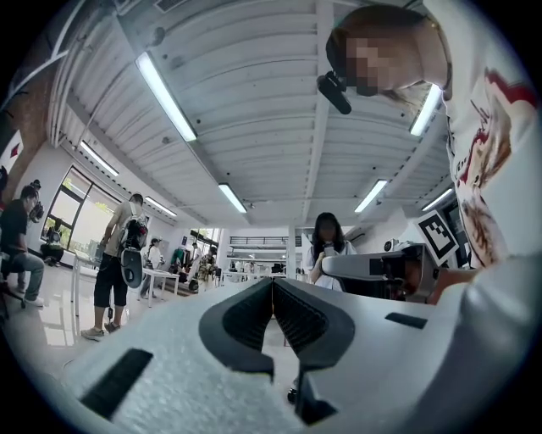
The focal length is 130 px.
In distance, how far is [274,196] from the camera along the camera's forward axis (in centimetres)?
325.2

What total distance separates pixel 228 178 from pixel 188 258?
4.518 m

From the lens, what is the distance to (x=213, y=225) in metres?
4.795

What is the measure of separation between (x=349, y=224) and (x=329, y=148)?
3242 millimetres

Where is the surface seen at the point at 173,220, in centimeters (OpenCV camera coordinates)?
(-407.2, 21.5, 457.4)

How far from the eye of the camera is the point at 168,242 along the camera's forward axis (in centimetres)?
437.0

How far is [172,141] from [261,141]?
1.584 meters

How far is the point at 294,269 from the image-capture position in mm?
3735

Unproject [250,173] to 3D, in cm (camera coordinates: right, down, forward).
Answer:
(-42.2, -86.9, 252.7)

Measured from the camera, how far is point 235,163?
2.276 meters

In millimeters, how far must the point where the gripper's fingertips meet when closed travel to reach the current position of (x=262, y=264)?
3981

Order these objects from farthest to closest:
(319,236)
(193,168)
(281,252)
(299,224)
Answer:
(299,224)
(281,252)
(193,168)
(319,236)

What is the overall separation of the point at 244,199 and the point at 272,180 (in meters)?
1.082

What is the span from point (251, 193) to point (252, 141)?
58.25 inches

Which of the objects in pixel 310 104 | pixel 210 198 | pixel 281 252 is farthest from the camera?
pixel 281 252

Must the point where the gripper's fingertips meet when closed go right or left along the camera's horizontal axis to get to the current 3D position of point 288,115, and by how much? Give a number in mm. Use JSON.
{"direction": "right", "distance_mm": 229}

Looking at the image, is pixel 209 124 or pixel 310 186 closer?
pixel 209 124

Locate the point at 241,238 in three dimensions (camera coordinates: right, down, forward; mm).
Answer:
(-1152, 912, 4949)

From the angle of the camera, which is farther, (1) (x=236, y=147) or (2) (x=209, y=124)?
(1) (x=236, y=147)

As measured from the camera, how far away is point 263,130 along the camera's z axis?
169.0cm

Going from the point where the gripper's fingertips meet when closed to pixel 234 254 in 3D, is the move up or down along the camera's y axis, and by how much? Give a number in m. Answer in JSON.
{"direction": "down", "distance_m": 1.245}

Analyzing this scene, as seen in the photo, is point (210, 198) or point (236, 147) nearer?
point (236, 147)

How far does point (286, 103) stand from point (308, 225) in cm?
374.9

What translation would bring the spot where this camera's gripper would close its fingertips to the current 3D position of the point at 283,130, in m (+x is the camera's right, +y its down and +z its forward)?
(0.175, -1.310, 1.555)

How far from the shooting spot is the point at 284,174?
2527 mm

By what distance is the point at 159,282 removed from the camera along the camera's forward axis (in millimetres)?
3556

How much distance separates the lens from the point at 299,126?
1598 mm
